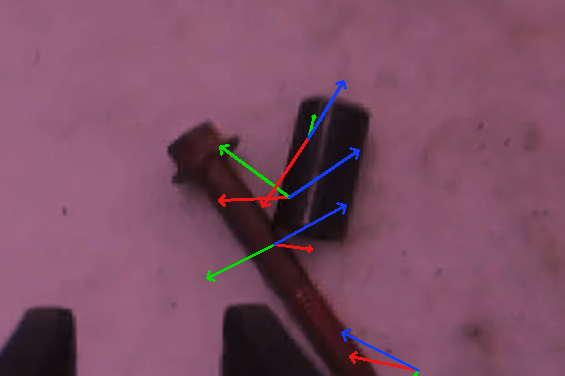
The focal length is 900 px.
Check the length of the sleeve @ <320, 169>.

3.5 centimeters

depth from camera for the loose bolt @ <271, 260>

22.0 centimeters

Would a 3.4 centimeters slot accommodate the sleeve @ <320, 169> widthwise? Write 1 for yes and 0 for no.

1

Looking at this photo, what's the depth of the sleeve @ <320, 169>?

22.0 centimeters

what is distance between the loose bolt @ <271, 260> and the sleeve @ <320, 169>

2.5 centimeters

